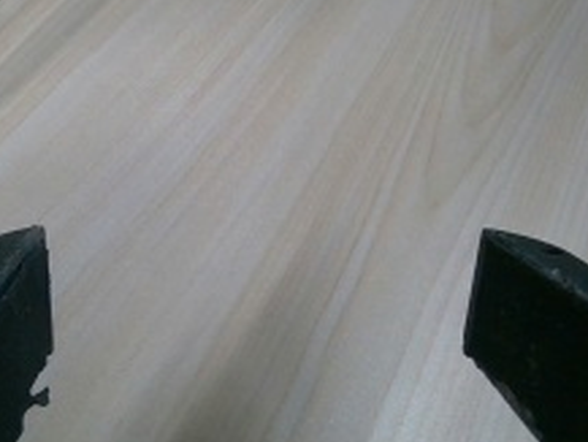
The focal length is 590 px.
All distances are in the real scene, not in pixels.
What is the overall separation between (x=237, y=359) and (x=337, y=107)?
0.307 ft

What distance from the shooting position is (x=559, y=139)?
0.721 ft

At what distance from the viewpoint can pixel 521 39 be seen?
0.794ft

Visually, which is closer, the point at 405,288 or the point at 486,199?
the point at 405,288

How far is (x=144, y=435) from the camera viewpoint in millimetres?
136

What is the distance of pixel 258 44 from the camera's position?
20.7 centimetres

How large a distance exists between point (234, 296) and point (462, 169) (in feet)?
0.30

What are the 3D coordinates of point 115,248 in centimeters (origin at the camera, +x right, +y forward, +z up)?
(-4.9, 15.7, -0.7)

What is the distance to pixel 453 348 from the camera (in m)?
0.17

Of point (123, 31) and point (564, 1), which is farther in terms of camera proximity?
point (564, 1)

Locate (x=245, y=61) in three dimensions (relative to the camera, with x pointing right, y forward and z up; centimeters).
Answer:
(-1.7, 20.2, 5.5)

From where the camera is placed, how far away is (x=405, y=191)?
0.19 m

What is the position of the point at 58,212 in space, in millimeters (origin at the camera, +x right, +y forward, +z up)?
(-66, 157, 2)

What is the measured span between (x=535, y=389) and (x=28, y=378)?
0.07 metres

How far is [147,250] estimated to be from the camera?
0.16 metres

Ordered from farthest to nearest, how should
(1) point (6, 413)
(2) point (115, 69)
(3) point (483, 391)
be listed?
1. (2) point (115, 69)
2. (3) point (483, 391)
3. (1) point (6, 413)

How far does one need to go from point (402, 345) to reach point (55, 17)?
0.15 metres

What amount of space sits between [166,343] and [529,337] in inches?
3.67

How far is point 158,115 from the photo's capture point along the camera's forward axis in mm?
181

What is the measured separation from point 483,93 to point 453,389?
11.0 cm

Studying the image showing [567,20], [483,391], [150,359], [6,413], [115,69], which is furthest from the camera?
[567,20]

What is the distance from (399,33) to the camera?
0.744 feet
